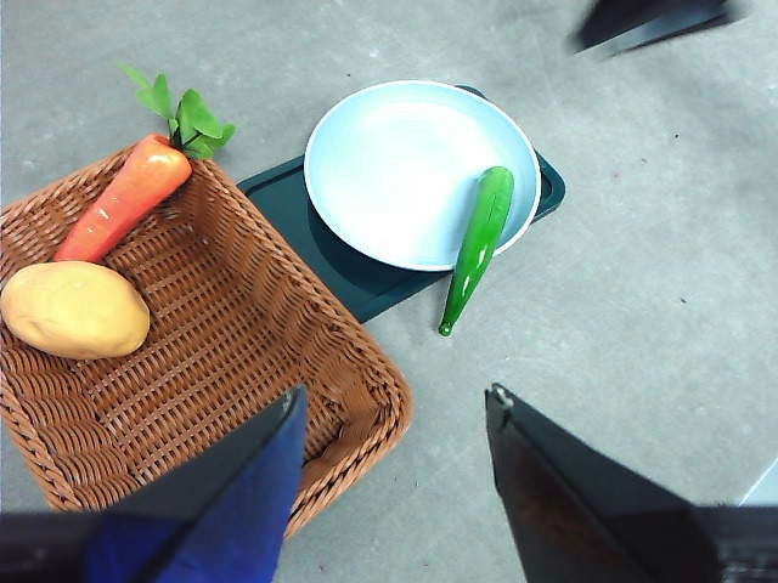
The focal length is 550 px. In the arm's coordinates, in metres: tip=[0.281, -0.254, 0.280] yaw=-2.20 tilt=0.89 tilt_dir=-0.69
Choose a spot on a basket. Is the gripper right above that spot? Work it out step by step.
Basket: at (247, 327)
Going straight down, the gripper lands at: (373, 539)
Gap right in the image ~ -0.096 m
Gap up in the image ~ 0.140 m
Image right, in the arm's axes = (cos(yaw), sin(yaw)) = (cos(-2.20), sin(-2.20)) = (-0.589, -0.808)
Image up, in the arm's axes = (-sin(yaw), cos(yaw)) = (0.808, -0.589)
Move = gap right * image right + gap up * image up = -0.096 * (-0.589, -0.808) + 0.140 * (0.808, -0.589) = (0.170, -0.005) m
Goal = tip + move = (0.281, -0.254) + (0.170, -0.005) = (0.451, -0.259) m
Length of the move = sqrt(0.170**2 + (-0.005)**2) = 0.170 m
Lined up (within 0.02 m)? 0.170 >= 0.02, so no
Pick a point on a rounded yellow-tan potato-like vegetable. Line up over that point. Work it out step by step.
Rounded yellow-tan potato-like vegetable: at (71, 309)
Going straight down, the gripper lands at: (373, 539)
Gap right in the image ~ -0.190 m
Gap up in the image ~ 0.122 m
Image right, in the arm's axes = (cos(yaw), sin(yaw)) = (cos(-2.20), sin(-2.20)) = (-0.589, -0.808)
Image up, in the arm's axes = (-sin(yaw), cos(yaw)) = (0.808, -0.589)
Move = gap right * image right + gap up * image up = -0.190 * (-0.589, -0.808) + 0.122 * (0.808, -0.589) = (0.210, 0.082) m
Goal = tip + move = (0.281, -0.254) + (0.210, 0.082) = (0.491, -0.172) m
Length of the move = sqrt(0.210**2 + 0.082**2) = 0.225 m
Lined up already (within 0.02 m)? 0.225 >= 0.02, so no
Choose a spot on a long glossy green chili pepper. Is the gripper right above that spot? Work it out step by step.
Long glossy green chili pepper: at (495, 182)
Going straight down, the gripper lands at: (373, 539)
Gap right in the image ~ 0.095 m
Gap up in the image ~ 0.266 m
Image right, in the arm's axes = (cos(yaw), sin(yaw)) = (cos(-2.20), sin(-2.20)) = (-0.589, -0.808)
Image up, in the arm's axes = (-sin(yaw), cos(yaw)) = (0.808, -0.589)
Move = gap right * image right + gap up * image up = 0.095 * (-0.589, -0.808) + 0.266 * (0.808, -0.589) = (0.159, -0.233) m
Goal = tip + move = (0.281, -0.254) + (0.159, -0.233) = (0.440, -0.487) m
Length of the move = sqrt(0.159**2 + (-0.233)**2) = 0.282 m
Lined up (within 0.02 m)? 0.282 >= 0.02, so no
